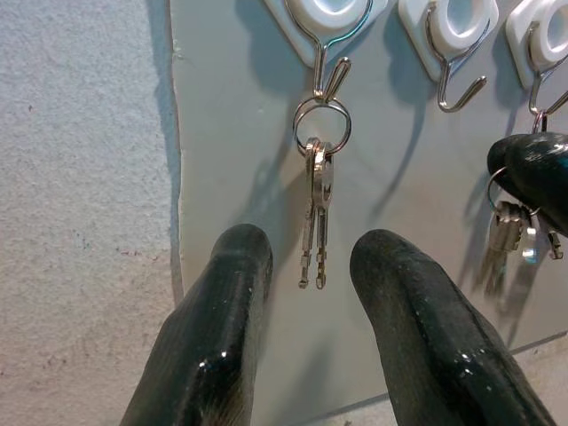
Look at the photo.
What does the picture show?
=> Black gripper fingers are reaching toward keys hanging from a metal hook on a grey panel, with more hooks and keys to the right.
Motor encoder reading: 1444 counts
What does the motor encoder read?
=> The motor encoder reads 1444 counts.
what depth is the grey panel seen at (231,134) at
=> The grey panel seen at (231,134) sits about 0.130 m away.
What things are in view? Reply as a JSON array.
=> ["keys", "key rings", "metal hooks", "white hook mounts", "grey panel", "textured wall", "black gripper fingers"]
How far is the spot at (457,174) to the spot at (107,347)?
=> Close to 0.174 m.
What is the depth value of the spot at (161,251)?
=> The camera is 0.138 m from the spot at (161,251).
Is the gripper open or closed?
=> The gripper is open.
